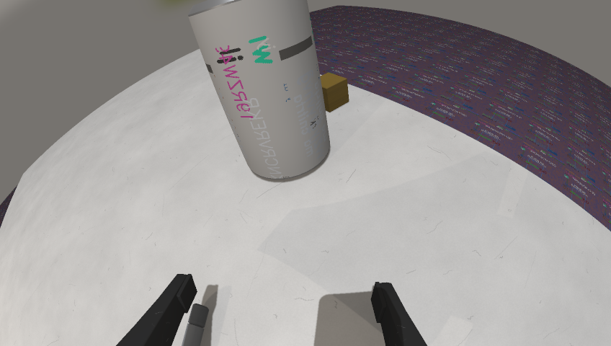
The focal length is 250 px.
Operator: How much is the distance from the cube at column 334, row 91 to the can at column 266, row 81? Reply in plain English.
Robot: My estimate is 10.8 cm.
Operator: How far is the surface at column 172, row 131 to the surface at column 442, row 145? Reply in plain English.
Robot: Approximately 27.6 cm.
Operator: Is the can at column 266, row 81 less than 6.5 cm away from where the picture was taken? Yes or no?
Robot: no
